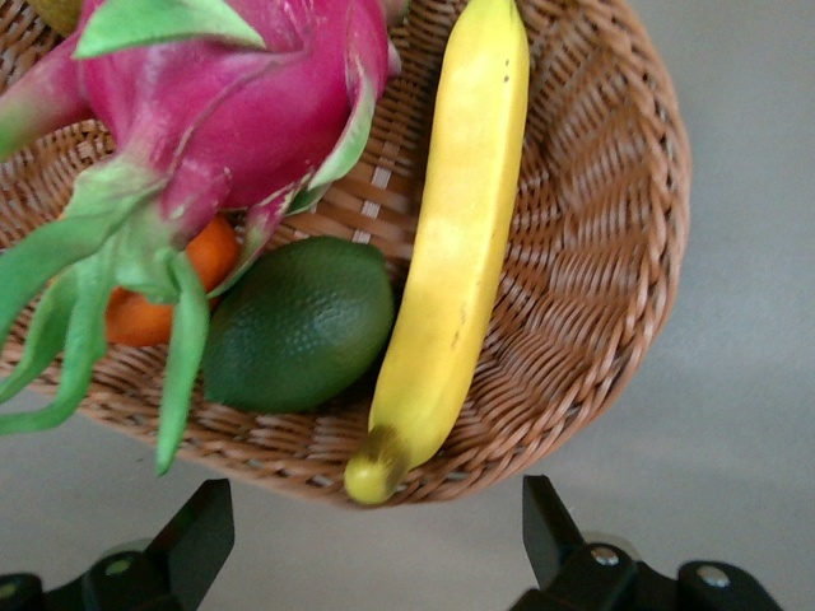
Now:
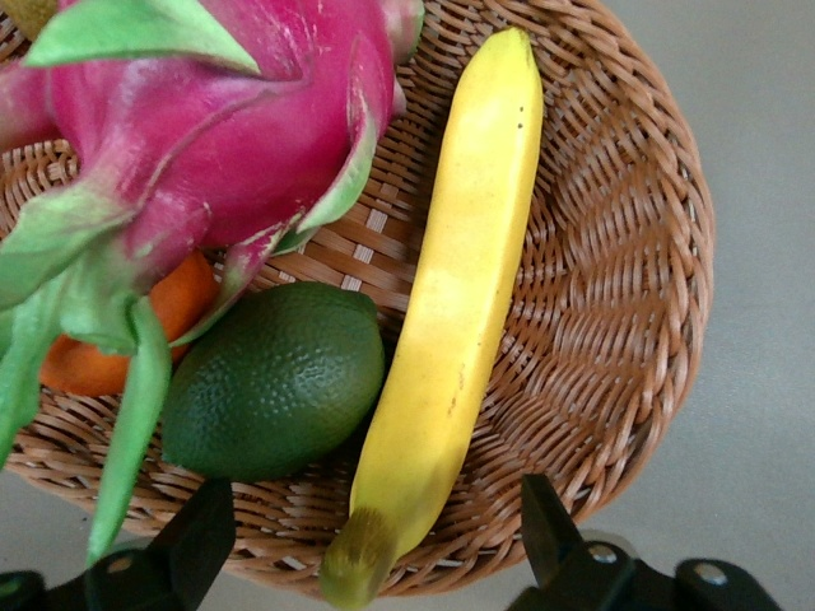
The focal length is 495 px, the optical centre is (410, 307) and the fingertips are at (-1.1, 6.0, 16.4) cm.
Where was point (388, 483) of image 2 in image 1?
[401, 405]
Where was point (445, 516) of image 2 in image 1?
[453, 437]
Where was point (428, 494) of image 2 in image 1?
[437, 414]
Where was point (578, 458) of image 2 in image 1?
[570, 381]
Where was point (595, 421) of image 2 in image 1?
[585, 348]
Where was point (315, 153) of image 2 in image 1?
[319, 117]
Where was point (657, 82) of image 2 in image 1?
[635, 27]
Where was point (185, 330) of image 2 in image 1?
[216, 284]
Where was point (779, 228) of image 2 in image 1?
[766, 162]
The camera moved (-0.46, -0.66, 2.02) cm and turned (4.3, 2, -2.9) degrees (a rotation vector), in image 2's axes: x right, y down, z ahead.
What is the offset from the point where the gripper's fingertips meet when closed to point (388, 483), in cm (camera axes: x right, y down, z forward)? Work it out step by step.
Same point in image 1: (401, 405)
Lens distortion: small
With the camera's turn undone = (401, 405) rotated by (-4.3, -2, 2.9) degrees = (377, 443)
Parallax in y = 443 - 483 = -40 px
Pixels from centre = 443 - 307 = 136 px
Depth = (focal length * move down - pixels from centre * move ahead) / parallax = (495 * (-0.66) - 136 * 2.02) / (-40) = (-326.7 - 274.72) / (-40) = -601.42 / (-40) = 15.0 cm
Right of the camera = (x - centre x) * depth / focal length = (388 - 410) * 15.0 / 495 = -0.7 cm
Down from the camera = (y - centre y) * depth / focal length = (483 - 307) * 15.0 / 495 = 5.3 cm
Offset = (right, down, depth) - fingertips = (-0.7, 5.3, 15.0) - (-1.1, 6.0, 16.4) = (0.4, -0.7, -1.4) cm
Between the fingers? yes
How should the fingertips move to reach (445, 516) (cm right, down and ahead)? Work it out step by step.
Same point in image 1: (453, 437)
Lens distortion: small
With the camera's turn undone = (453, 437) rotated by (-4.3, -2, 2.9) degrees = (429, 479)
Parallax in y = 479 - 516 = -37 px
Pixels from centre = 479 - 307 = 172 px
Depth = (focal length * move down - pixels from centre * move ahead) / parallax = (495 * (-0.66) - 172 * 2.02) / (-37) = (-326.7 - 347.44) / (-37) = -674.14 / (-37) = 18.2 cm
Right of the camera = (x - centre x) * depth / focal length = (445 - 410) * 18.2 / 495 = 1.3 cm
Down from the camera = (y - centre y) * depth / focal length = (516 - 307) * 18.2 / 495 = 7.7 cm
Offset = (right, down, depth) - fingertips = (1.3, 7.7, 18.2) - (-1.1, 6.0, 16.4) = (2.4, 1.7, 1.8) cm
Between the fingers? no
